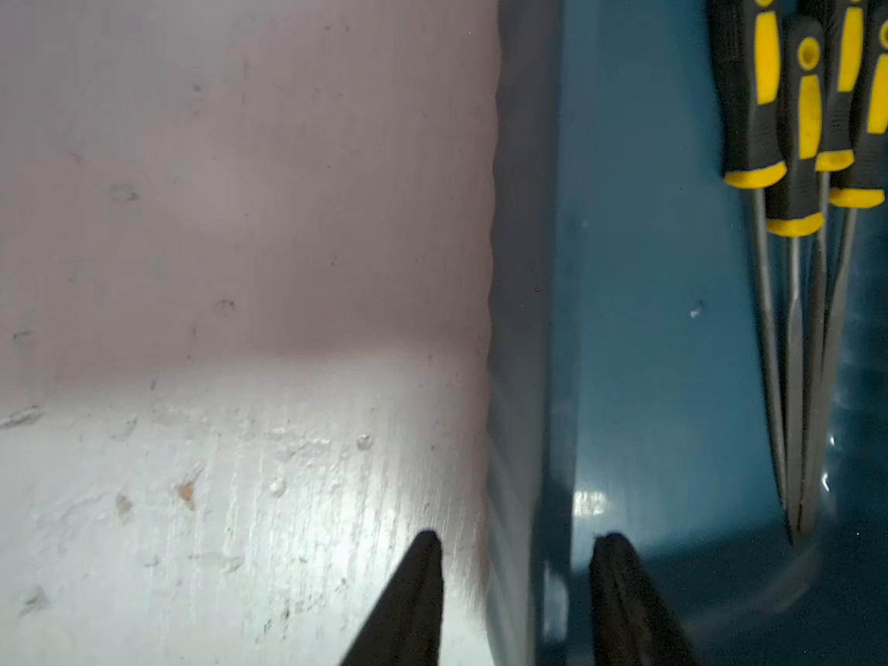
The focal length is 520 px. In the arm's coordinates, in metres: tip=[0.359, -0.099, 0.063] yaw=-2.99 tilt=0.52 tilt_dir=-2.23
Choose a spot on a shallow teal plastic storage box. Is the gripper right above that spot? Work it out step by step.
Shallow teal plastic storage box: at (872, 633)
Going straight down, the gripper lands at: (516, 563)
Offset right in the image ≈ 0.136 m
Offset up in the image ≈ -0.071 m
Image right, in the arm's axes = (cos(yaw), sin(yaw)) = (cos(-2.99), sin(-2.99)) = (-0.989, -0.151)
Image up, in the arm's axes = (-sin(yaw), cos(yaw)) = (0.151, -0.989)
Move = offset right * image right + offset up * image up = 0.136 * (-0.989, -0.151) + (-0.071) * (0.151, -0.989) = (-0.145, 0.050) m
Goal = tip + move = (0.359, -0.099) + (-0.145, 0.050) = (0.214, -0.049) m
Distance to move = sqrt((-0.145)^2 + 0.050^2) = 0.153 m
Lined up (within 0.02 m)? 0.153 >= 0.02, so no
